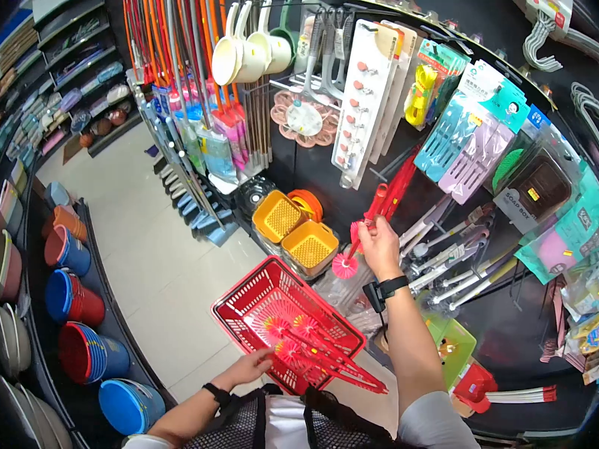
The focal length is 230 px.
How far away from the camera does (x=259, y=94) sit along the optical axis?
2.733ft

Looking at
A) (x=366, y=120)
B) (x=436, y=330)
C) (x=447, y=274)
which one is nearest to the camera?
(x=366, y=120)

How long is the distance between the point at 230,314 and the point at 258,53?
94.0 cm

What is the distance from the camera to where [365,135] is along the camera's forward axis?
0.465 m

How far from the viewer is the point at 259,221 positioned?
1239 millimetres

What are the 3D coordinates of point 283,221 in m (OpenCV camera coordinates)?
(-0.088, -0.019, 1.292)

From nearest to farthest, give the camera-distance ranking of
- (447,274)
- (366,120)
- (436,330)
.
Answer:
(366,120) < (447,274) < (436,330)

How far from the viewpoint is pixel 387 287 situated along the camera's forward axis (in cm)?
41.3

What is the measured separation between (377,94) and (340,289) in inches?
38.40

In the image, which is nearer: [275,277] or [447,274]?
[447,274]

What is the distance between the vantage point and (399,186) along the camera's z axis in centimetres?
65.7

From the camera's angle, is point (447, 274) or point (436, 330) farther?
point (436, 330)

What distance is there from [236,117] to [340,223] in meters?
0.851

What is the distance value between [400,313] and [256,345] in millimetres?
608

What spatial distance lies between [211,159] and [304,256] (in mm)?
794

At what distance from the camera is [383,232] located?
451 millimetres

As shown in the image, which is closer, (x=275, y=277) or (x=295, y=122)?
(x=295, y=122)

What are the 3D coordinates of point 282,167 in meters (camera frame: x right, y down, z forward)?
(-0.106, -0.352, 1.392)

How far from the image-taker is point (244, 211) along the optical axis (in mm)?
1317

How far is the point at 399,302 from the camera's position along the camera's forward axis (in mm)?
382

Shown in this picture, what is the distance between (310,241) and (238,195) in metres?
0.514

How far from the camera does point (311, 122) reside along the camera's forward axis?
82.7 centimetres

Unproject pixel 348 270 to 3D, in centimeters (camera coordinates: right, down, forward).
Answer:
(16.8, 16.1, 77.7)
